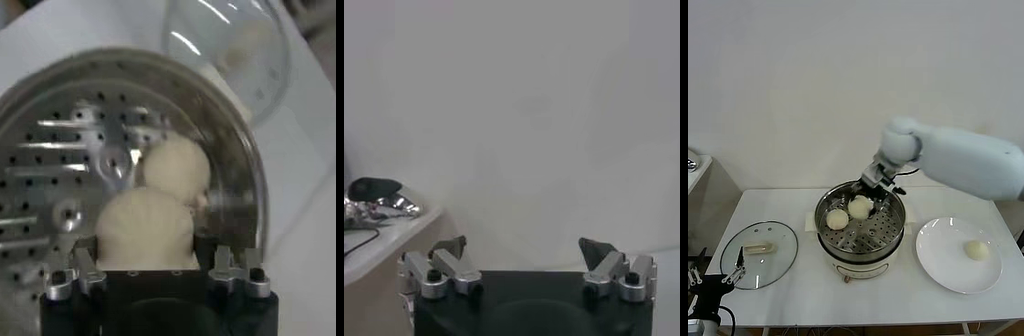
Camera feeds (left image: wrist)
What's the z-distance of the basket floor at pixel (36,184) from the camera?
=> 29 cm
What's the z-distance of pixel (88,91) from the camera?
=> 32 cm
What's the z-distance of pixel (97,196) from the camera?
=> 32 cm
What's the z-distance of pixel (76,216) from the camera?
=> 31 cm
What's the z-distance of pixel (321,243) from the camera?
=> 59 cm
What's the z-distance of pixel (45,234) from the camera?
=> 30 cm
